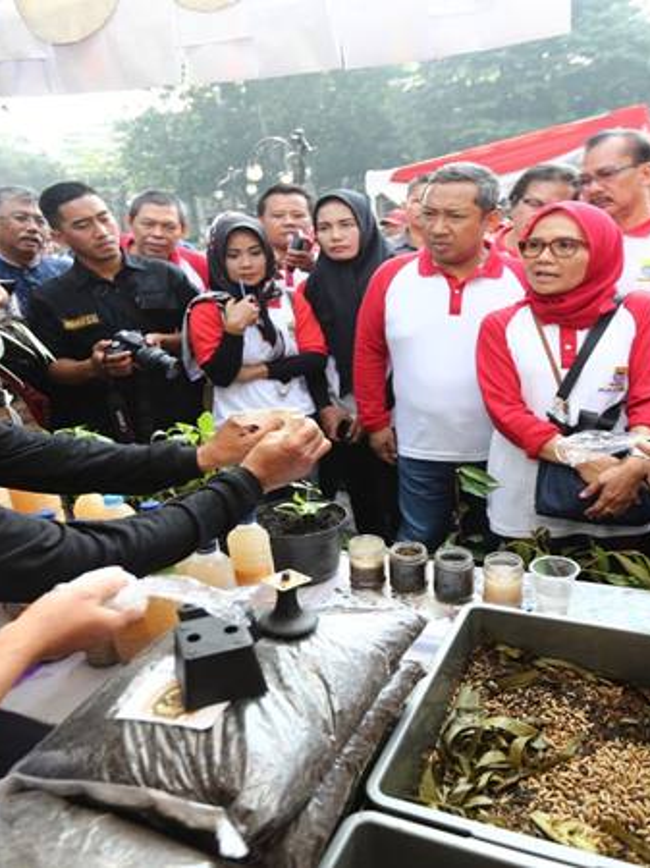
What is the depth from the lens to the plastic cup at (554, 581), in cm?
186.4
